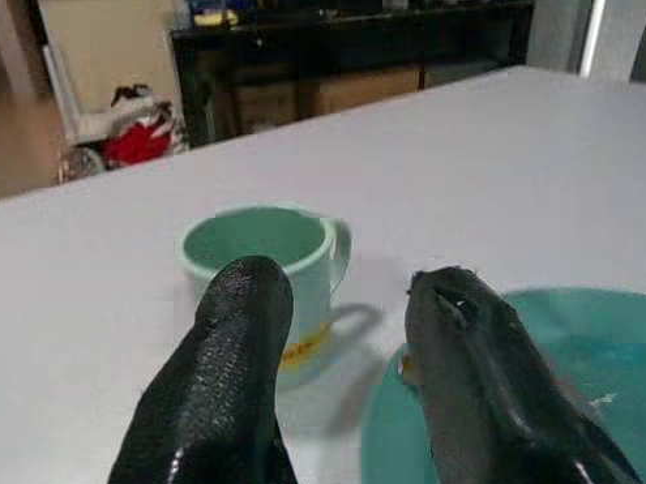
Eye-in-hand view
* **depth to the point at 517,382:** 65 mm
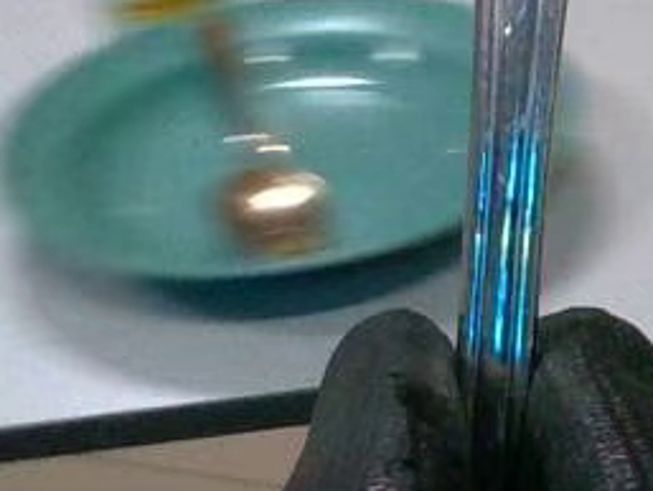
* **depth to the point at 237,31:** 464 mm
